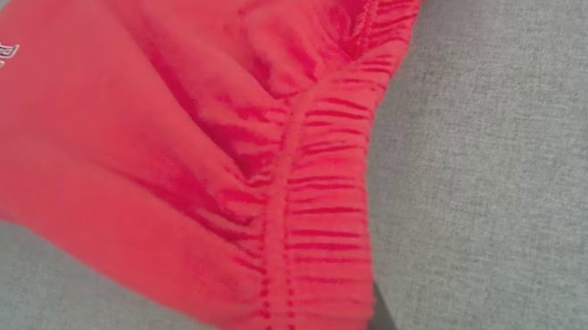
Ranking point [121, 151] and point [469, 109] by depth, the farther comes out as point [469, 109].
Point [478, 21] lies at roughly 0.19 meters from the camera.
In this image, the depth of point [136, 30] is roughly 0.18 meters.
Of point [181, 130] and point [134, 46], the one farther from the camera is point [134, 46].
